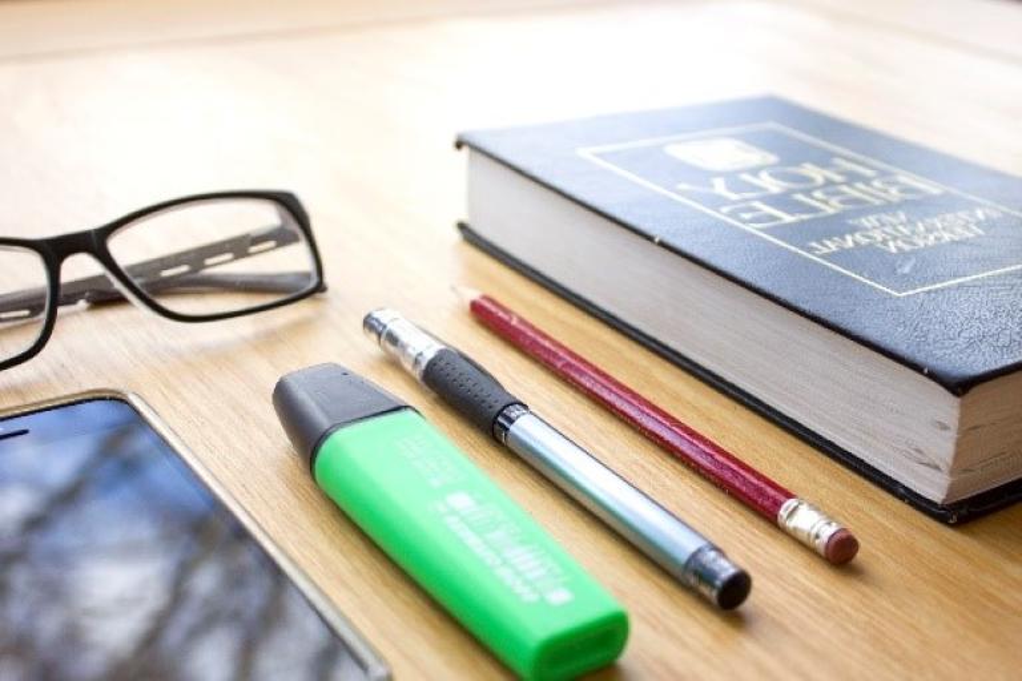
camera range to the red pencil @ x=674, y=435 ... 19 inches
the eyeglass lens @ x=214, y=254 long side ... 2 inches
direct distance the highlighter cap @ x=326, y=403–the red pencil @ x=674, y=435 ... 3 inches
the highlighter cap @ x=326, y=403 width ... 1 inch
